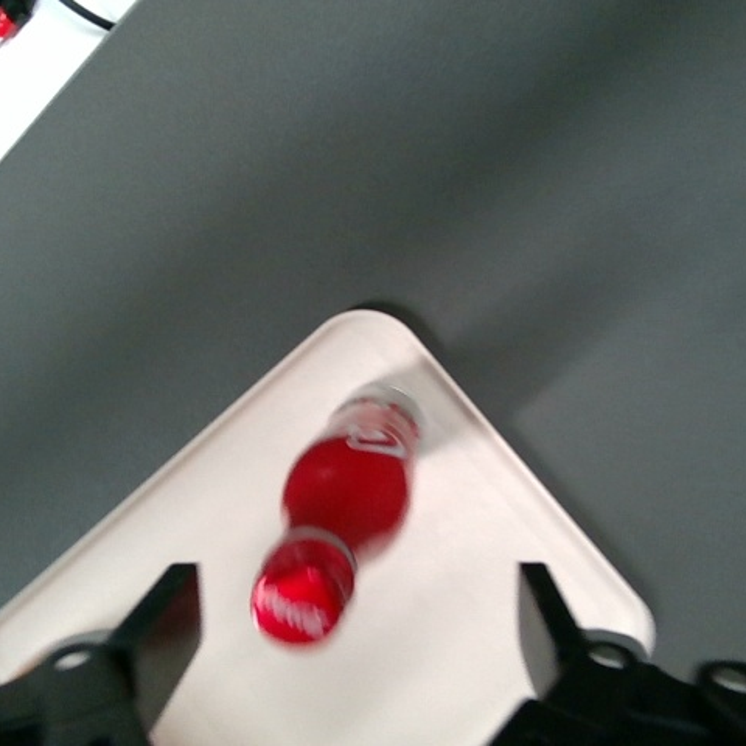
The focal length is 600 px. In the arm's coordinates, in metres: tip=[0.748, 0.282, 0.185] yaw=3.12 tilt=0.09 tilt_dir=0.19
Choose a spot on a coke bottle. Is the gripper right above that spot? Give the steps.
Coke bottle: pixel (341, 513)
Where the gripper would land: (378, 494)
Offset right in the picture ~ -0.011 m
Offset up in the picture ~ -0.002 m
Picture right, in the arm's axes = (cos(yaw), sin(yaw)) = (cos(3.12), sin(3.12)) = (-1.000, 0.022)
Picture up, in the arm's axes = (-sin(yaw), cos(yaw)) = (-0.022, -1.000)
Move = offset right * picture right + offset up * picture up = -0.011 * (-1.000, 0.022) + (-0.002) * (-0.022, -1.000) = (0.011, 0.002) m
Target = tip + move = (0.748, 0.282) + (0.011, 0.002) = (0.759, 0.284) m
Length of the move = sqrt(0.011**2 + 0.002**2) = 0.011 m
Lined up (within 0.02 m)? 0.011 < 0.02, so yes
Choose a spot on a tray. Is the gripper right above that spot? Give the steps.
Tray: pixel (569, 536)
Where the gripper would land: (378, 494)
Offset right in the picture ~ 0.096 m
Offset up in the picture ~ -0.071 m
Picture right, in the arm's axes = (cos(yaw), sin(yaw)) = (cos(3.12), sin(3.12)) = (-1.000, 0.022)
Picture up, in the arm's axes = (-sin(yaw), cos(yaw)) = (-0.022, -1.000)
Move = offset right * picture right + offset up * picture up = 0.096 * (-1.000, 0.022) + (-0.071) * (-0.022, -1.000) = (-0.094, 0.073) m
Target = tip + move = (0.748, 0.282) + (-0.094, 0.073) = (0.654, 0.355) m
Length of the move = sqrt((-0.094)**2 + 0.073**2) = 0.119 m
Lined up (within 0.02 m)? 0.119 >= 0.02, so no
